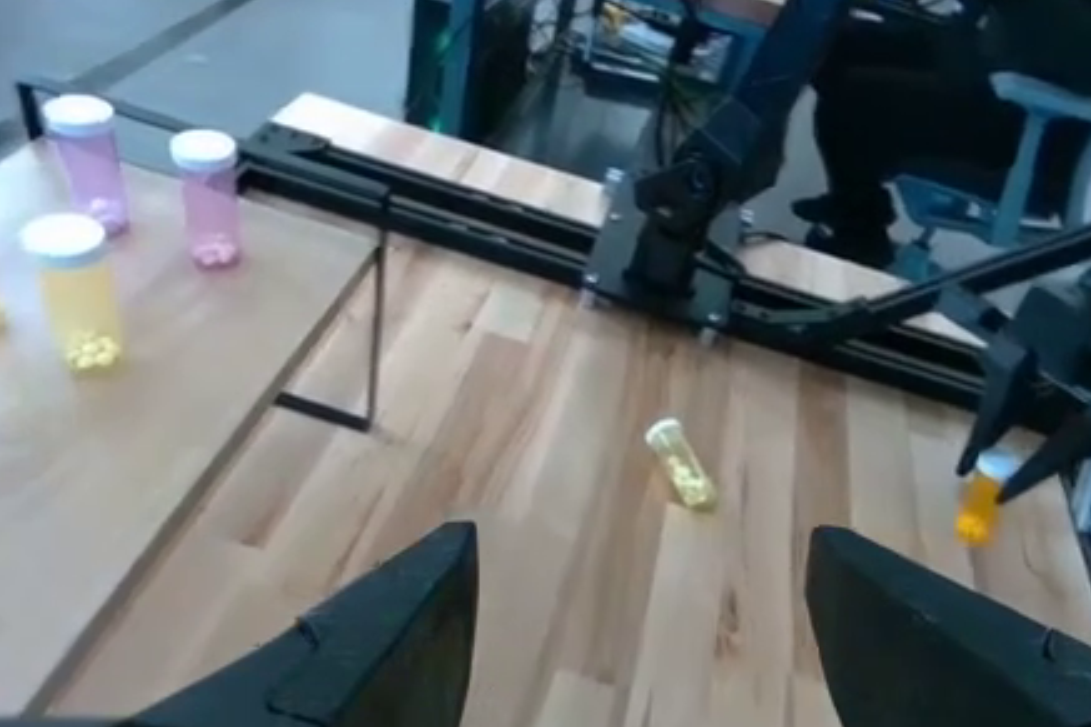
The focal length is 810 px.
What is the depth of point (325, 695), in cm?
6.2
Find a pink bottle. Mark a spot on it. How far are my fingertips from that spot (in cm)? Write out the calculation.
Where the fingertips would meet: at (659, 566), depth ≈ 11.0 cm
Pink bottle: at (76, 116), depth ≈ 35.8 cm
Ahead = object depth - fingertip depth = 35.8 - 11.0 = 24.8 cm
Right of the fingertips ≈ -23.7 cm
Down from the fingertips ≈ -15.7 cm
Straight-line distance = sqrt(ahead^2 + right^2 + down^2) = sqrt(24.8^2 + (-23.7)^2 + (-15.7)^2) = 37.7 cm
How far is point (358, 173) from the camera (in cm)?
72.8
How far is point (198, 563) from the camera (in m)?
0.45
